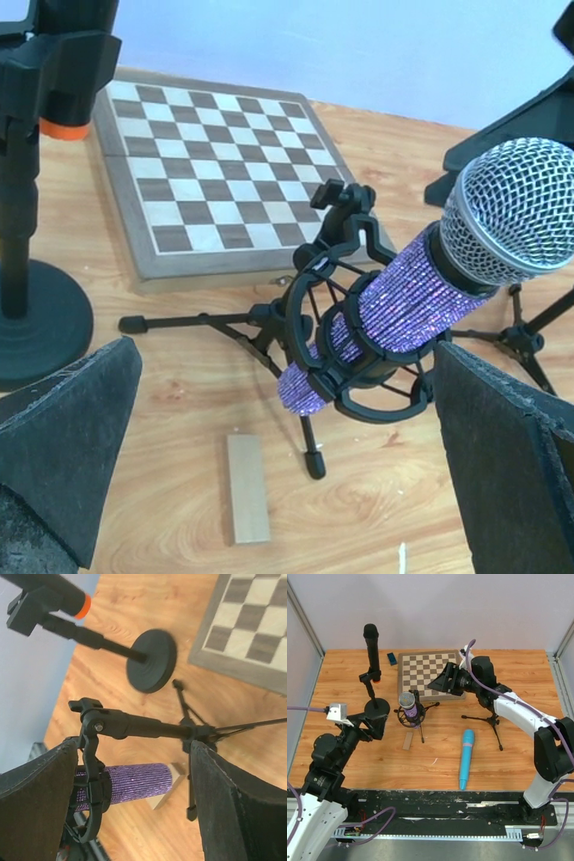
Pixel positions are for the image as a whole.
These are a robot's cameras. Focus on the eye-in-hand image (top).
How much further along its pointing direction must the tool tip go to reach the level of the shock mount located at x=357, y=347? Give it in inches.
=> roughly 2.4in
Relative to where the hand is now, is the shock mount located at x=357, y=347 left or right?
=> right
